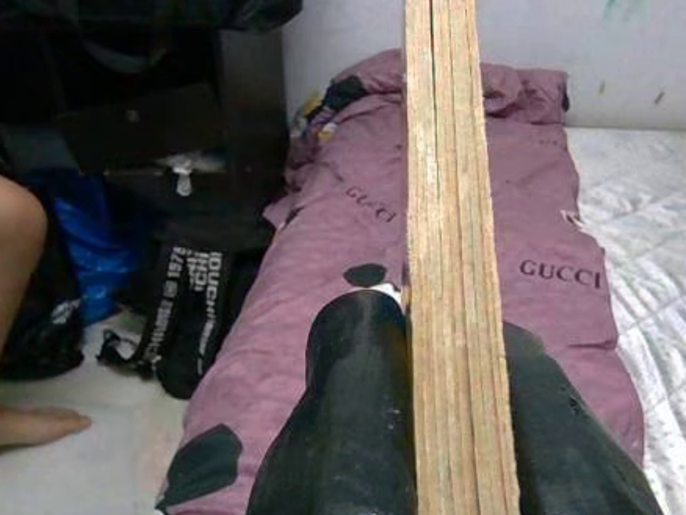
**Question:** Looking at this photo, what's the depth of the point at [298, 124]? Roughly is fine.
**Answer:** Estimated at 1387 mm.

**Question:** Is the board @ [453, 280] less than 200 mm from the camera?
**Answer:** Yep.

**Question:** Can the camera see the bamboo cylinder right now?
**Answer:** Nope.

